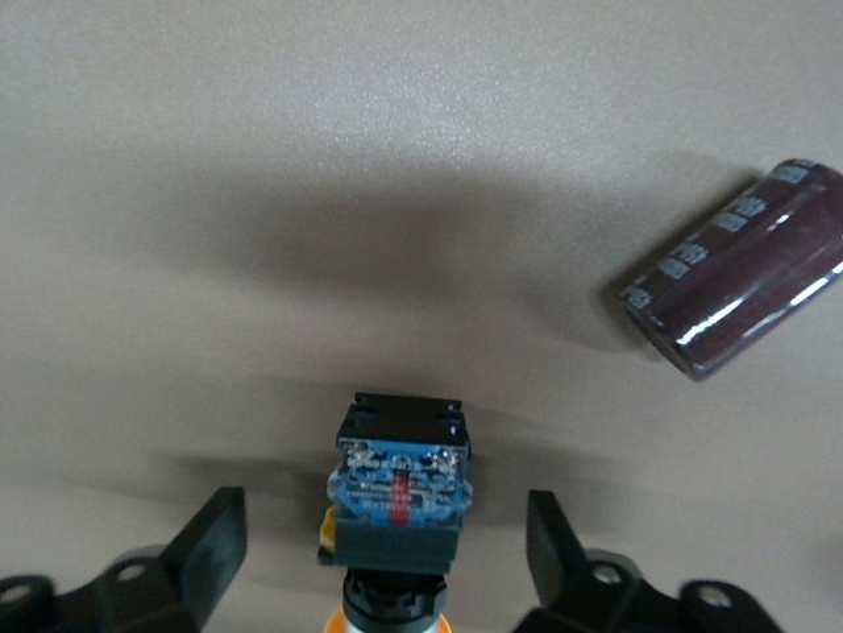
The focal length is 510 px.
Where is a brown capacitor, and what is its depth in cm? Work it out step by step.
Location: (738, 269)
Edge pixels: (714, 216), (788, 314)
Apparent span = √((788 − 714)² + (314 − 216)²) = 123 px
Actual span ≈ 2.8 cm
Depth = focal length × actual span ÷ apparent span = 510 × 2.8 ÷ 123 = 11.6 cm
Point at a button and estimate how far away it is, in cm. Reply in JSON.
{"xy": [395, 480], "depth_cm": 12.9}
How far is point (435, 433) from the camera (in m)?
0.13
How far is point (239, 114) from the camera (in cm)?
13.1
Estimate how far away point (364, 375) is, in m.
0.15
